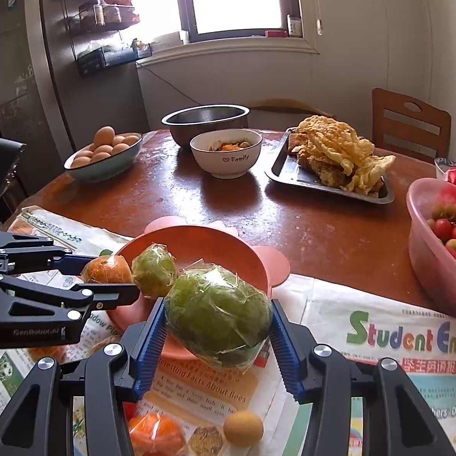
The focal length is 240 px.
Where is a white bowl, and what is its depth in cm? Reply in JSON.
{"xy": [223, 165], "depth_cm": 32.8}
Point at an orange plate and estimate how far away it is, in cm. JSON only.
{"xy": [189, 243], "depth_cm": 24.6}
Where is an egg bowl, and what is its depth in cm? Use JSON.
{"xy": [101, 170], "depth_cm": 39.4}
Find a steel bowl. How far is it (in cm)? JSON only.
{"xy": [186, 118], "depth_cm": 50.6}
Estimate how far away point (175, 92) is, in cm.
102.0
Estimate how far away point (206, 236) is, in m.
0.242
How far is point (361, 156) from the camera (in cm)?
28.4
